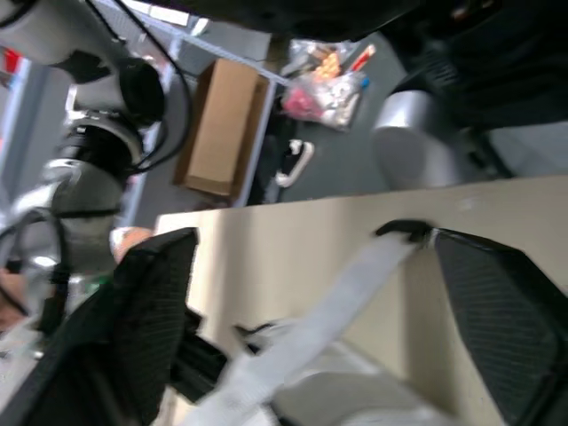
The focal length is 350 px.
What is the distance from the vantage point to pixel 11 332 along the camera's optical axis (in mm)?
161

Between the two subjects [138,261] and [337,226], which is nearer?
[138,261]

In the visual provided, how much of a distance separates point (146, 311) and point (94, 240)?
0.23 m

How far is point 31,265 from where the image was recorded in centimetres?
23.3

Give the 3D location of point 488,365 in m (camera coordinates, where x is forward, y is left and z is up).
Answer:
(0.075, -0.044, -0.033)

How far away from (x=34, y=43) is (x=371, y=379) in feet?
1.01

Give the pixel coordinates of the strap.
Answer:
(343, 307)

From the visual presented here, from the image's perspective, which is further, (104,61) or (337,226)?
(104,61)

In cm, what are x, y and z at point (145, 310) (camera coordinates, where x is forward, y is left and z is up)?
(6.6, 2.7, -1.8)

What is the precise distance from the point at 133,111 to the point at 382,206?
232mm

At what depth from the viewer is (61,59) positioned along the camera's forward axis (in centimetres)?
26.2

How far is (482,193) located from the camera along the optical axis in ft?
0.43

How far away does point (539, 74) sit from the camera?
0.20m

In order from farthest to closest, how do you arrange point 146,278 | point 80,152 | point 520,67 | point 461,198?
1. point 80,152
2. point 520,67
3. point 461,198
4. point 146,278

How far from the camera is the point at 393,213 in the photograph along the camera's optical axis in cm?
16.6

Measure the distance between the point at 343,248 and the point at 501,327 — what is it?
0.399 feet

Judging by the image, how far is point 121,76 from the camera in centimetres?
28.4

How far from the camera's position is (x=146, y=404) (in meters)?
0.07
